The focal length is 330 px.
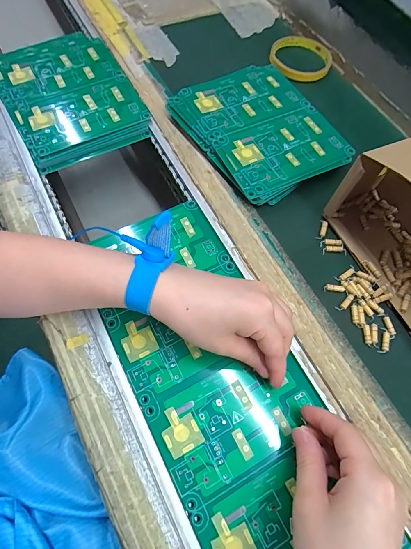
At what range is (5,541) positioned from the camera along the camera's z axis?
0.322 metres

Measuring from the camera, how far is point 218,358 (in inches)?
11.61

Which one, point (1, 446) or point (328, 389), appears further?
point (1, 446)

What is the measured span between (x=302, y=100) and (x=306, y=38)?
0.480ft

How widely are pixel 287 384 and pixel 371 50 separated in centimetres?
40.4

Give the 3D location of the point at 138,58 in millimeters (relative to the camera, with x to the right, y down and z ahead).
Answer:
(-87, -281, 431)

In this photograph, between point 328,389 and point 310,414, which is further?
point 328,389

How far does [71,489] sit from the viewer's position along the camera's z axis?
370 millimetres

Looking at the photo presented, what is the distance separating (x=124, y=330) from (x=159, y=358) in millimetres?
42

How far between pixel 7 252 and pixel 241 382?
22.3 centimetres

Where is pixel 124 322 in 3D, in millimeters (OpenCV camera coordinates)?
(-75, 45, 305)

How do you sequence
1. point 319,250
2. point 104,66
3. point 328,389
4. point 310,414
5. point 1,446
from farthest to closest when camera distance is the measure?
1. point 104,66
2. point 1,446
3. point 319,250
4. point 328,389
5. point 310,414

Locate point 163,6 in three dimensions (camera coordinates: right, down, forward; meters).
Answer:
(-0.062, -0.401, 0.495)

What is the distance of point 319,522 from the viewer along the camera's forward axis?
19.6cm

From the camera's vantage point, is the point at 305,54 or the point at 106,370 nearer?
the point at 106,370

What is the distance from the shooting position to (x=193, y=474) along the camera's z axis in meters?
0.258

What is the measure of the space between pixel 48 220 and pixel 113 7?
36.2 cm

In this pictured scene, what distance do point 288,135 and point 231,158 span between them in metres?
0.076

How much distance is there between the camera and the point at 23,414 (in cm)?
38.3

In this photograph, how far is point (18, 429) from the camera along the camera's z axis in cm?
37.9

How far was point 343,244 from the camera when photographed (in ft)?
1.100

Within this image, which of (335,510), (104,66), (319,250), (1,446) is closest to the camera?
(335,510)

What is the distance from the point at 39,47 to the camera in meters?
0.440
